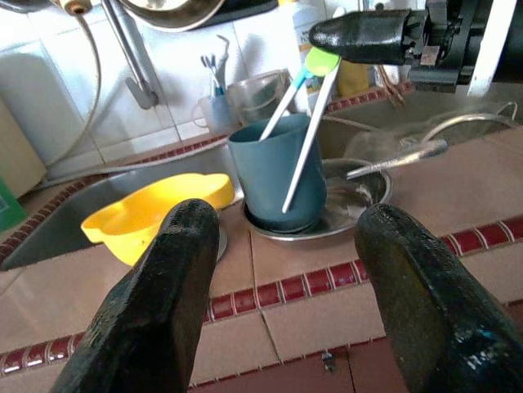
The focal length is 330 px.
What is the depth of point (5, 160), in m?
0.619
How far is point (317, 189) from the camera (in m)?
0.291
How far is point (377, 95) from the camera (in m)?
0.688
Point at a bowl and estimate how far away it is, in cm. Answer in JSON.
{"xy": [126, 224], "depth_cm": 33.5}
